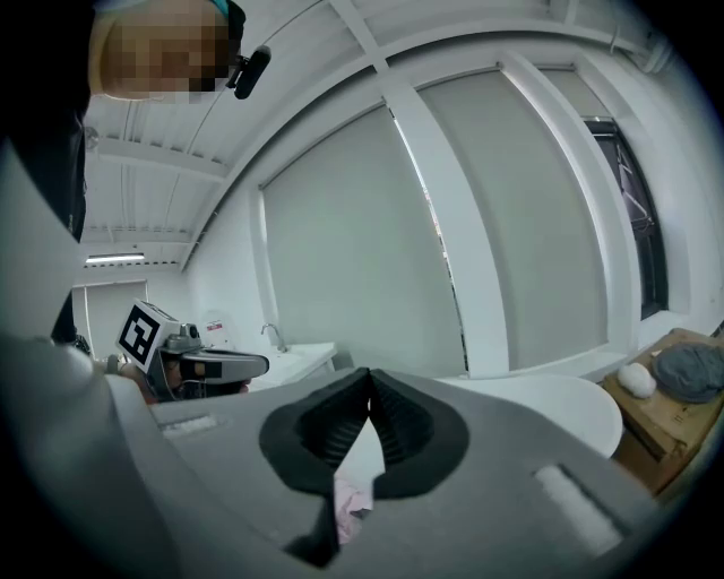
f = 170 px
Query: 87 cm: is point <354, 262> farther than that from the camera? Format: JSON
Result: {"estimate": true}
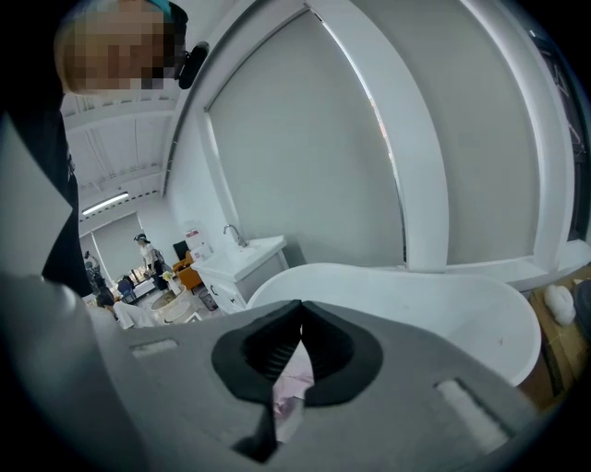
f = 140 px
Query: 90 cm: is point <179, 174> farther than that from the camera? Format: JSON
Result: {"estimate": true}
